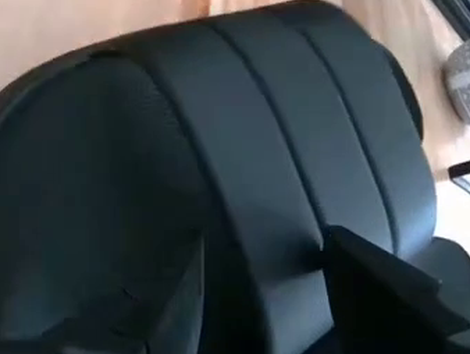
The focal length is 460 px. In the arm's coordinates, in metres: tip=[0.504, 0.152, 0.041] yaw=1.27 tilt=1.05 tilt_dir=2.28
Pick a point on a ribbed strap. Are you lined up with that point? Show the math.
Ribbed strap: at (289, 141)
Spot straight below the gripper: (272, 245)
Gap right in the picture: about -0.004 m
Gap up in the picture: about 0.022 m
Picture right, in the arm's axes = (cos(yaw), sin(yaw)) = (cos(1.27), sin(1.27)) = (0.296, 0.955)
Picture up, in the arm's axes = (-sin(yaw), cos(yaw)) = (-0.955, 0.296)
Move = gap right * picture right + gap up * picture up = -0.004 * (0.296, 0.955) + 0.022 * (-0.955, 0.296) = (-0.022, 0.003) m
Goal = tip + move = (0.504, 0.152) + (-0.022, 0.003) = (0.482, 0.155) m
Length of the move = sqrt((-0.022)^2 + 0.003^2) = 0.022 m
Lined up (within 0.02 m)? 0.022 >= 0.02, so no
